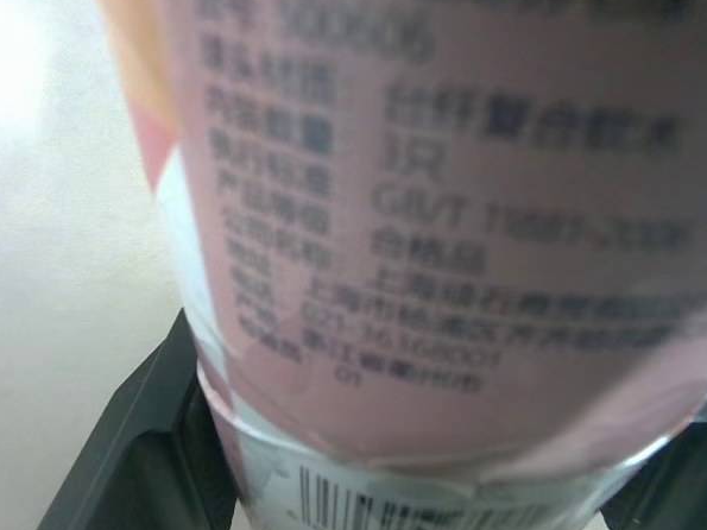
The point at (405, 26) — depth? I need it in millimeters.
Approximately 37 millimeters.
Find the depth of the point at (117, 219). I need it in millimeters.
Roughly 116 millimeters.
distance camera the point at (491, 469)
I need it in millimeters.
About 56 millimeters.
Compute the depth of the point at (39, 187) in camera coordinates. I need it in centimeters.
Roughly 11.7 centimeters.
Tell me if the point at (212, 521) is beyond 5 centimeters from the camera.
yes
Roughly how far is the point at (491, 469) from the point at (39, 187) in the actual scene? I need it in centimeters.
The distance is about 12.2 centimeters.
